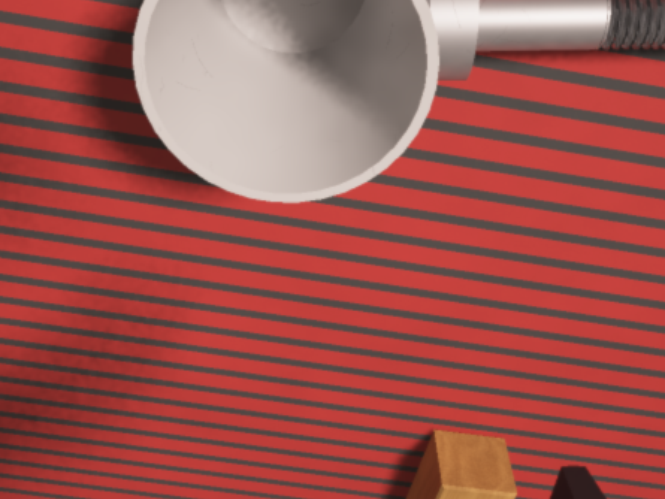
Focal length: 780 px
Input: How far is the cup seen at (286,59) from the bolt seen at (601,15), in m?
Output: 0.104 m
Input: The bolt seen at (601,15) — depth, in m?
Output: 0.255 m
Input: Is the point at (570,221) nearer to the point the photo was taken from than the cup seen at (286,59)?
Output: no
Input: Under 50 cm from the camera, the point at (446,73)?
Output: yes
